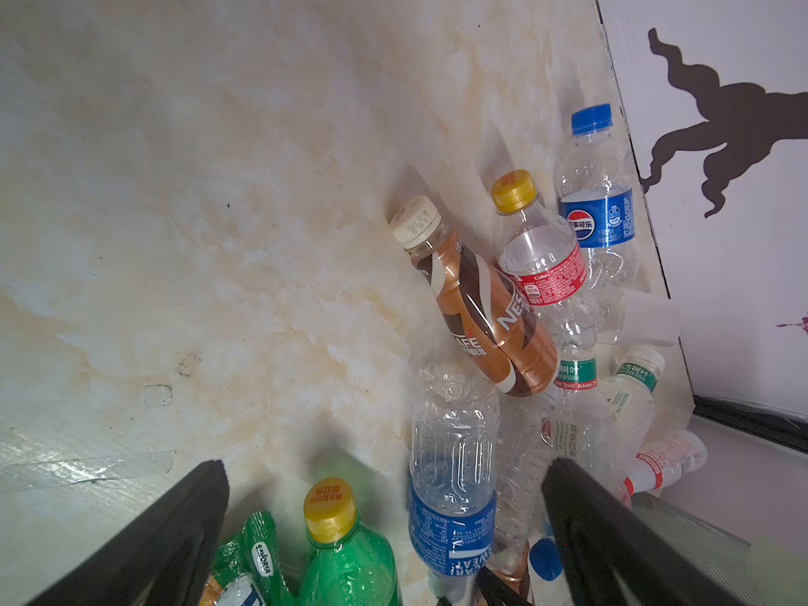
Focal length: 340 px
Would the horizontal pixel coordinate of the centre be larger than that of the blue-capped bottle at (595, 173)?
no

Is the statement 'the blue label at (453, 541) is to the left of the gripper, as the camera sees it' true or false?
false

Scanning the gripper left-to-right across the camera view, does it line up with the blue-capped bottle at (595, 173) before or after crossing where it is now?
after

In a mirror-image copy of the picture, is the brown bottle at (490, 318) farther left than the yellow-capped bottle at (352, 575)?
yes

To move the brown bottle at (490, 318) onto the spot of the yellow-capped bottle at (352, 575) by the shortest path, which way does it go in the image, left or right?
left

